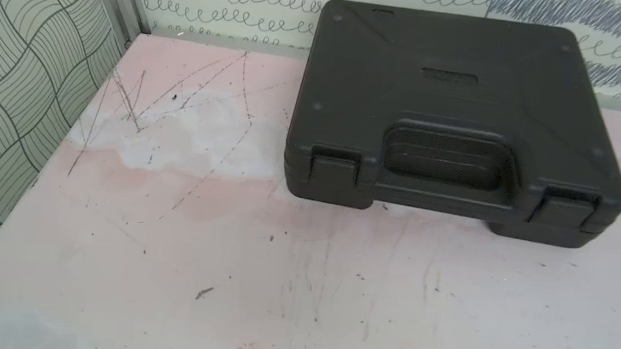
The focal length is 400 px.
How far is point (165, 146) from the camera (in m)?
0.366
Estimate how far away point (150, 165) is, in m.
0.354
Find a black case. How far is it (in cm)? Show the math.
Position in the image: (449, 116)
Endpoints: (300, 88), (611, 146)
Size in pixels = √((611 - 300)² + (146 - 88)²) = 316 px
Physical size ≈ 22.3 cm
Distance from the camera = focal length × physical size / size in pixels = 400 × 22.3 / 316 = 28.2 cm
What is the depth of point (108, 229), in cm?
31.8
